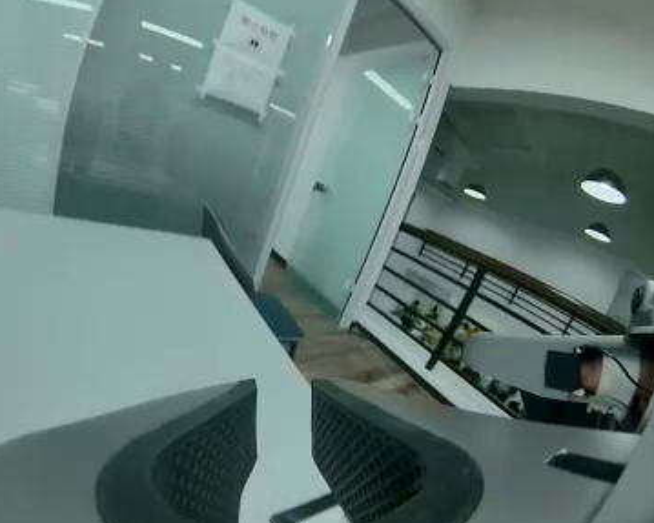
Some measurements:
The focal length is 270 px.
camera-to-spot at pixel (425, 369) distance (m) = 2.1
the spot at pixel (425, 369) / the spot at pixel (73, 172) distance (m) = 2.6
the spot at pixel (73, 172) camera distance (m) = 0.8
distance from camera to the spot at pixel (128, 199) (m) = 1.1
real distance the spot at pixel (390, 101) to the spot at pixel (128, 199) (m) = 2.2
straight-line distance the spot at pixel (418, 106) to the spot at pixel (274, 297) (m) = 1.9
depth reading for the spot at pixel (274, 297) (m) = 1.4
